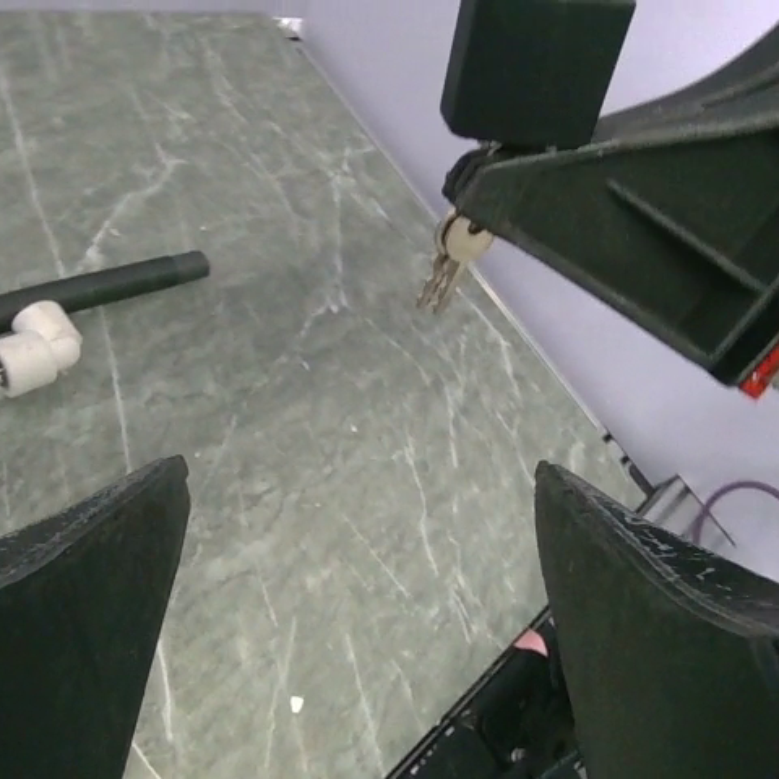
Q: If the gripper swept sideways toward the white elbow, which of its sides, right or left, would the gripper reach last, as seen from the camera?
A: Left.
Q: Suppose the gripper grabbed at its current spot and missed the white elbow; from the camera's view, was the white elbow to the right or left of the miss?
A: Left.
